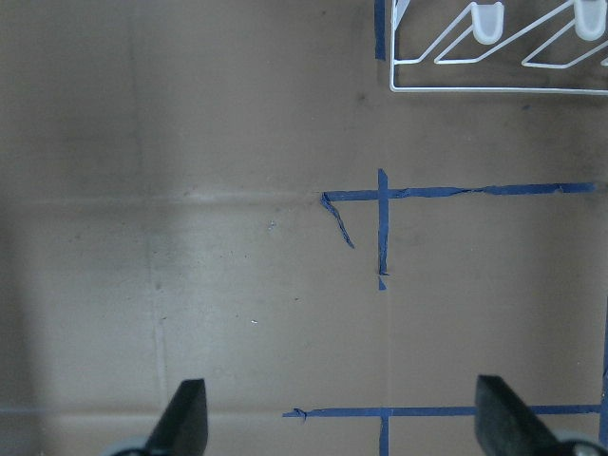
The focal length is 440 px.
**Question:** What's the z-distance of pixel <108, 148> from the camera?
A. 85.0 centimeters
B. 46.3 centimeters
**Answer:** B. 46.3 centimeters

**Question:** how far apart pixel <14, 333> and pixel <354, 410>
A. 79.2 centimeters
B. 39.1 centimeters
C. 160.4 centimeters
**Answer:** B. 39.1 centimeters

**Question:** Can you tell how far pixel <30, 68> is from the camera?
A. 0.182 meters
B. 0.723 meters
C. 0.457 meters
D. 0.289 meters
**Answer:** C. 0.457 meters

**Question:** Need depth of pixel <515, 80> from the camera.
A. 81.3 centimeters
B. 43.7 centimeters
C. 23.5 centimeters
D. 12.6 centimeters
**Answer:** B. 43.7 centimeters

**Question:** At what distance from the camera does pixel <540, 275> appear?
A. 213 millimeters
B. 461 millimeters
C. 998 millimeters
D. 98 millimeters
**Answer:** B. 461 millimeters

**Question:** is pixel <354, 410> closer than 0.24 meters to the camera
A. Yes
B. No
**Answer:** B. No

